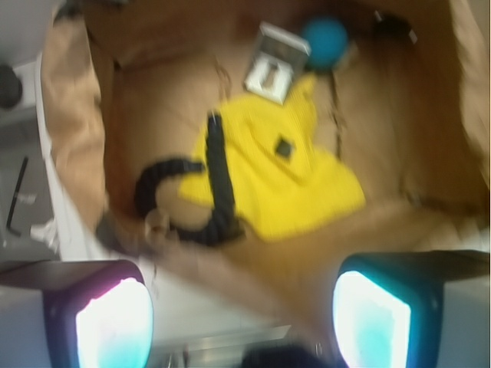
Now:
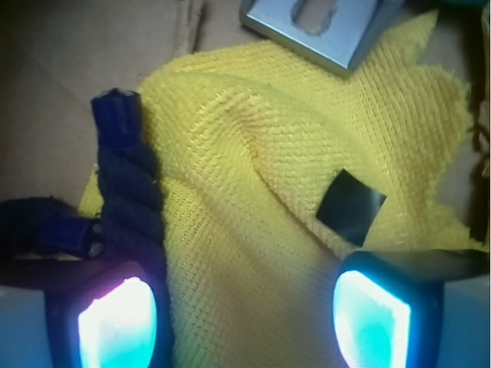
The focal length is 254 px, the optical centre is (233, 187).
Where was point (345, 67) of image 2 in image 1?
[281, 102]
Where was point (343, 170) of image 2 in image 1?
[281, 137]
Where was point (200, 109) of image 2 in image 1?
[234, 120]
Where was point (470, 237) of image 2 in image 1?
[334, 159]
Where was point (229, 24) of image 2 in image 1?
[239, 88]
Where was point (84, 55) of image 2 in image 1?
[185, 102]
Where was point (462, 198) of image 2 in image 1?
[329, 145]
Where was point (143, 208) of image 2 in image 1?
[217, 154]
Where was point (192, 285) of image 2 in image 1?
[235, 179]
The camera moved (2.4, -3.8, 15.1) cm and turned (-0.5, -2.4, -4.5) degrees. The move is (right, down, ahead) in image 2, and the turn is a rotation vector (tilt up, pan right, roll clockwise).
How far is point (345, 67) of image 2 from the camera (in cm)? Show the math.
In image 1: (281, 102)
Lens distortion: small
Without the rotation = (281, 102) rotated by (0.5, 2.4, 4.5) degrees = (299, 103)
Parallax in x = 299 - 345 = -46 px
Pixels from centre = 299 - 233 = 66 px
Depth = (focal length * move right - pixels from centre * move ahead) / parallax = (254 * 2.4 - 66 * 15.1) / (-46) = (609.6 - 996.6) / (-46) = -387 / (-46) = 8.4 cm
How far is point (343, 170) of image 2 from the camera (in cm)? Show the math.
In image 1: (281, 137)
Lens distortion: small
Without the rotation = (281, 137) rotated by (0.5, 2.4, 4.5) degrees = (296, 139)
Parallax in x = 296 - 343 = -47 px
Pixels from centre = 296 - 233 = 63 px
Depth = (focal length * move right - pixels from centre * move ahead) / parallax = (254 * 2.4 - 63 * 15.1) / (-47) = (609.6 - 951.3) / (-47) = -341.7 / (-47) = 7.3 cm
